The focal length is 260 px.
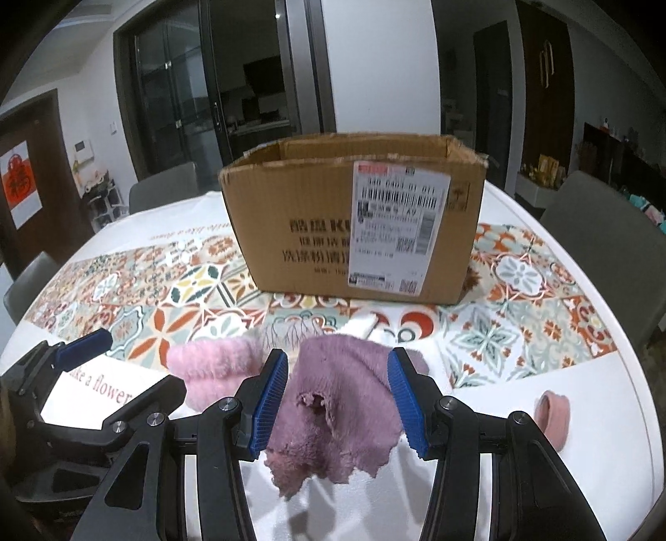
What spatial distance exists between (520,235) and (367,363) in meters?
0.364

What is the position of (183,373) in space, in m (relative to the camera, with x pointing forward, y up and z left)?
(0.146, -0.060, 0.105)

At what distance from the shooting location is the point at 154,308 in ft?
0.975

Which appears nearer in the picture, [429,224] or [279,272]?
[429,224]

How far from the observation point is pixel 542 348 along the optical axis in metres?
0.191

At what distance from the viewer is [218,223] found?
489 millimetres

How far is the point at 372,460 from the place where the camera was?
0.146 metres

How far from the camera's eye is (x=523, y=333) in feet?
0.688

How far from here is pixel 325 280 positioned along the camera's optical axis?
0.262m

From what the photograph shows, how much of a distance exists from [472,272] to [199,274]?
0.379 metres

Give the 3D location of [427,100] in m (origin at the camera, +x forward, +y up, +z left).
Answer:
(1.047, 1.002, -0.486)

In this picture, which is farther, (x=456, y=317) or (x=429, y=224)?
(x=456, y=317)

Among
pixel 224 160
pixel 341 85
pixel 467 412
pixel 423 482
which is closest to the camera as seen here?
pixel 467 412

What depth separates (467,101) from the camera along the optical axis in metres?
2.418

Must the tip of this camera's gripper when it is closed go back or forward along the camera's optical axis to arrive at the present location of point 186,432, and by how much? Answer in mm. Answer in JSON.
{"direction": "back", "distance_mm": 64}

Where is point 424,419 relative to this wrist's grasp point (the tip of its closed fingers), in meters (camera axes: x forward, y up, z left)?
(-0.058, -0.006, -0.027)

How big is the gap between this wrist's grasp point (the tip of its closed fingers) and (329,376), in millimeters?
32

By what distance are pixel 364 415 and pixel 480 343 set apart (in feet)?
0.445

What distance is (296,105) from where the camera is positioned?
1310mm

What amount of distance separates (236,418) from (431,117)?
1523 mm

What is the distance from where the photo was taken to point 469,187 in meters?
0.166

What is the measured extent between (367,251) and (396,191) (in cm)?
6.2

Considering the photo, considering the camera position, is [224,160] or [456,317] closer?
[456,317]

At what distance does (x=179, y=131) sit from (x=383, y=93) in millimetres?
1379

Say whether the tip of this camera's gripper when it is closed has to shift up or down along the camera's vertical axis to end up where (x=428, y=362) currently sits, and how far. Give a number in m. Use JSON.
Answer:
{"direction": "down", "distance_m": 0.029}

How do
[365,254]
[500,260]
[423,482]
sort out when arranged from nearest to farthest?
1. [423,482]
2. [365,254]
3. [500,260]

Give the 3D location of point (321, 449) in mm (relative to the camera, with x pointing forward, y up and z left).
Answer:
(139, -103, 10)
